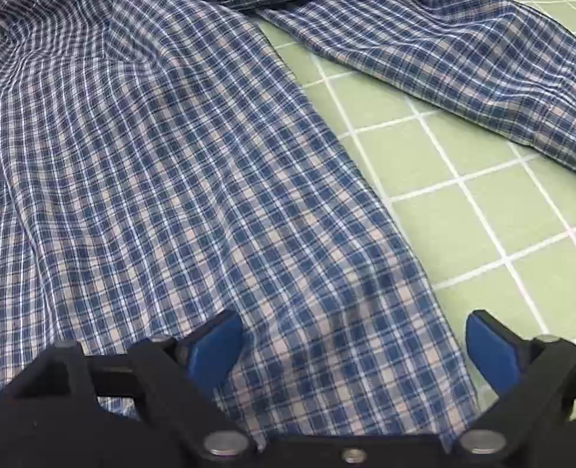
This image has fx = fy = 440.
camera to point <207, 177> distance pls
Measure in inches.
8.4 in

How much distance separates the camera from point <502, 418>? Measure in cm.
5.9 cm

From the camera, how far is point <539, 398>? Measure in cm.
6.3 cm

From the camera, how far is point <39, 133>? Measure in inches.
10.0 in

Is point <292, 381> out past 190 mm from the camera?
no

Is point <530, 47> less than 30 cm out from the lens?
yes

